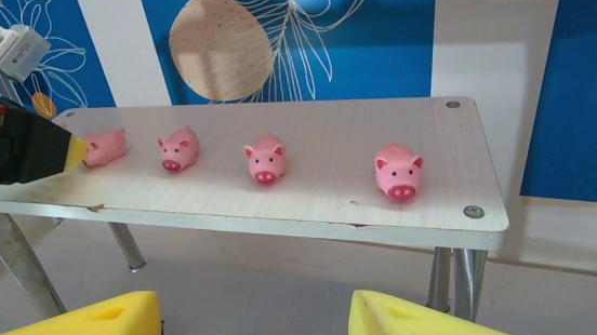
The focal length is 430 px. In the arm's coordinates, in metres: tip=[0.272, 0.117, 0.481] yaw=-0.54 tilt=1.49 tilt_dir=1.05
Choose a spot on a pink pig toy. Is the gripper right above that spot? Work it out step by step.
Pink pig toy: at (180, 148)
Where the gripper would land: below the image
Gap right in the image ≈ -0.084 m
Gap up in the image ≈ 0.268 m
Image right, in the arm's axes = (cos(yaw), sin(yaw)) = (cos(-0.54), sin(-0.54)) = (0.858, -0.514)
Image up, in the arm's axes = (-sin(yaw), cos(yaw)) = (0.514, 0.858)
Move = gap right × image right + gap up × image up = -0.084 × (0.858, -0.514) + 0.268 × (0.514, 0.858) = (0.066, 0.273) m
Goal = tip + move = (0.272, 0.117) + (0.066, 0.273) = (0.338, 0.390) m
Length of the move = √(0.066² + 0.273²) = 0.281 m
Lined up (within 0.02 m)? 0.281 ≥ 0.02, so no
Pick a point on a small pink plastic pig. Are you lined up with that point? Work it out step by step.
Small pink plastic pig: at (398, 168)
Where the gripper would land: below the image
Gap right in the image ≈ 0.086 m
Gap up in the image ≈ 0.188 m
Image right, in the arm's axes = (cos(yaw), sin(yaw)) = (cos(-0.54), sin(-0.54)) = (0.858, -0.514)
Image up, in the arm's axes = (-sin(yaw), cos(yaw)) = (0.514, 0.858)
Move = gap right × image right + gap up × image up = 0.086 × (0.858, -0.514) + 0.188 × (0.514, 0.858) = (0.170, 0.117) m
Goal = tip + move = (0.272, 0.117) + (0.170, 0.117) = (0.442, 0.234) m
Length of the move = √(0.170² + 0.117²) = 0.206 m
Lined up (within 0.02 m)? 0.206 ≥ 0.02, so no
